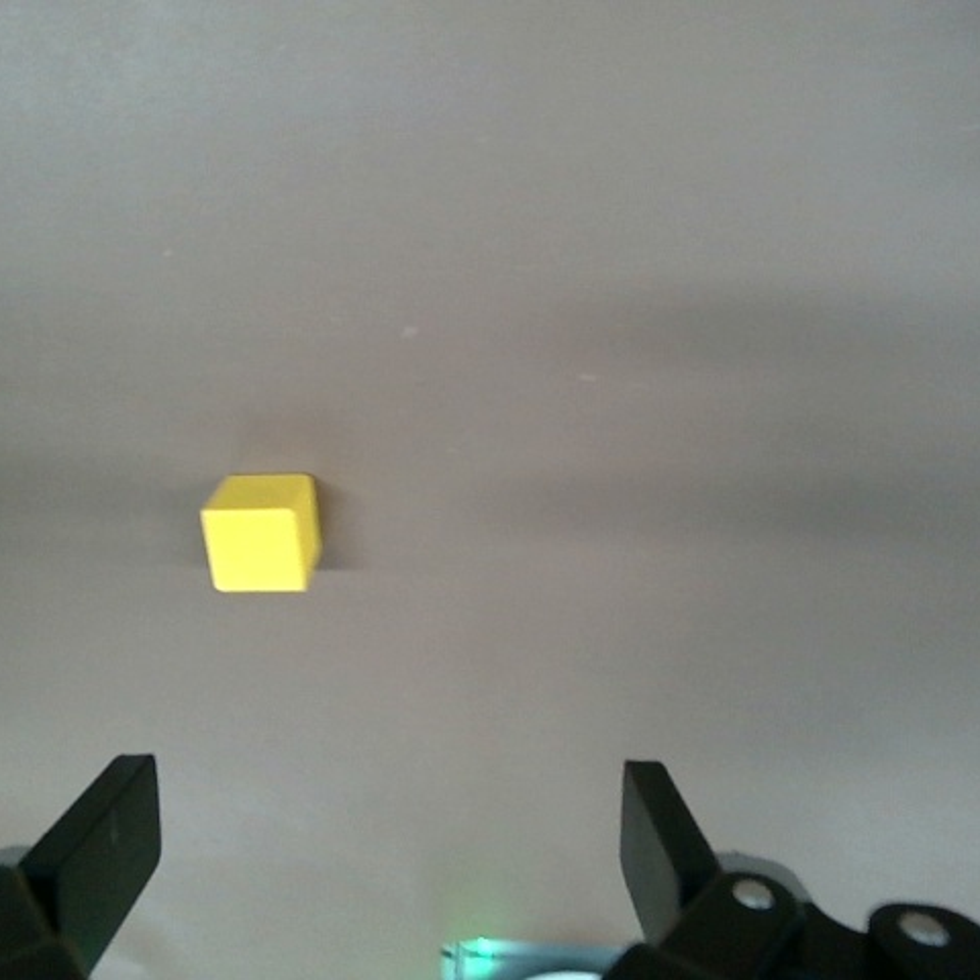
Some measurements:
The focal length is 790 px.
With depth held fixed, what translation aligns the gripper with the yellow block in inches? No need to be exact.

left by 3 and up by 1

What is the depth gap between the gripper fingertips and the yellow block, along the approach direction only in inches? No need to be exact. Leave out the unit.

10

